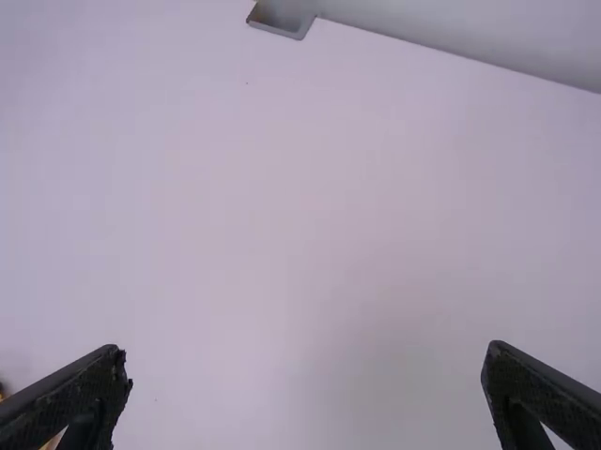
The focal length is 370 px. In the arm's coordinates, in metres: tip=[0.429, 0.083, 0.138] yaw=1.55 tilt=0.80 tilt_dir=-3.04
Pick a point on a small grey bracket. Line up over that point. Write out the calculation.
Small grey bracket: pixel (276, 18)
Going straight down, the gripper lands at: (336, 360)
Error right in the picture ≈ -0.047 m
Error up in the picture ≈ 0.322 m
Picture right, in the arm's axes = (cos(yaw), sin(yaw)) = (cos(1.55), sin(1.55)) = (0.021, 1.000)
Picture up, in the arm's axes = (-sin(yaw), cos(yaw)) = (-1.000, 0.021)
Move = error right * picture right + error up * picture up = -0.047 * (0.021, 1.000) + 0.322 * (-1.000, 0.021) = (-0.323, -0.040) m
Target = tip + move = (0.429, 0.083) + (-0.323, -0.040) = (0.106, 0.043) m
Length of the move = sqrt((-0.323)^2 + (-0.040)^2) = 0.325 m
Already lined up (within 0.02 m)? 0.325 >= 0.02, so no
